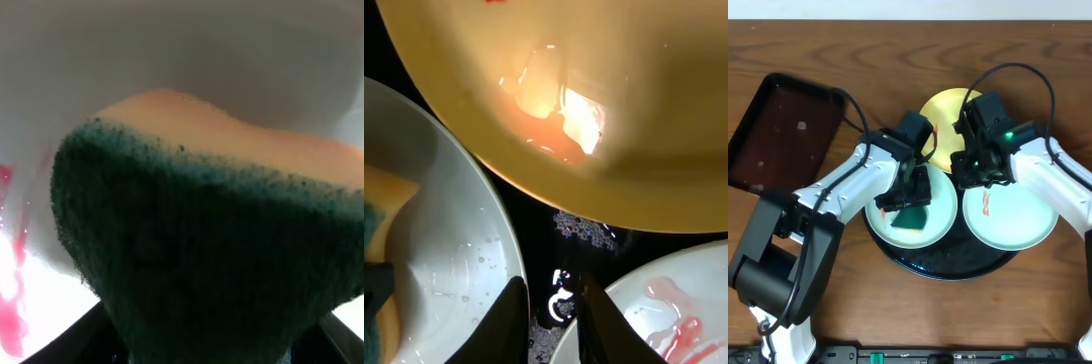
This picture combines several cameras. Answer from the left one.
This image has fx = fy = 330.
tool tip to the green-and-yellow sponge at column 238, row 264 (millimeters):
43
